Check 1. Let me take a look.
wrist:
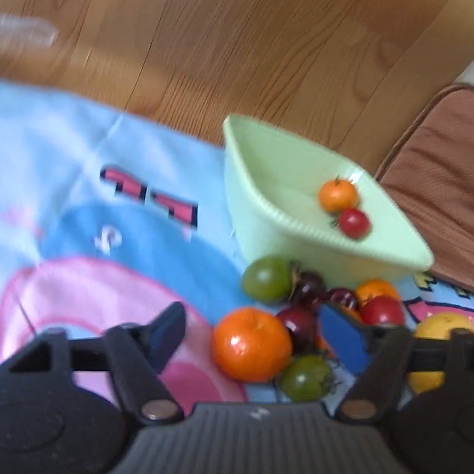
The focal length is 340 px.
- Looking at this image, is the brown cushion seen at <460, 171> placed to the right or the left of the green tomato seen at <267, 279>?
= right
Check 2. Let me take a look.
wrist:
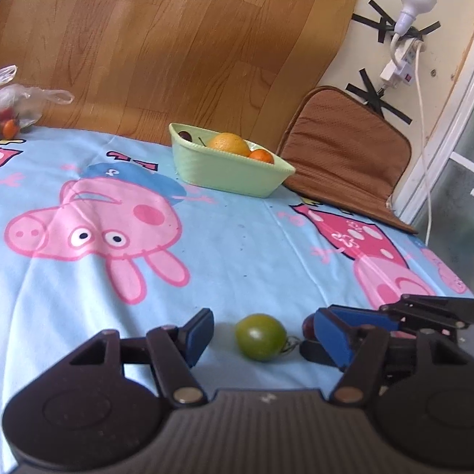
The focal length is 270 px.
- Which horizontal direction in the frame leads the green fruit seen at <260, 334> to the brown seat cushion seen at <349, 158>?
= right
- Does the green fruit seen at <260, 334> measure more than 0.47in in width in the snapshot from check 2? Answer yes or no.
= Yes
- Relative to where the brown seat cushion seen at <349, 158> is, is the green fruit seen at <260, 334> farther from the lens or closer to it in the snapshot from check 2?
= closer
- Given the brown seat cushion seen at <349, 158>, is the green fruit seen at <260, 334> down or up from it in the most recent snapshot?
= down
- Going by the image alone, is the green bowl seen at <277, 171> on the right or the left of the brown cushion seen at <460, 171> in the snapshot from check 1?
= left
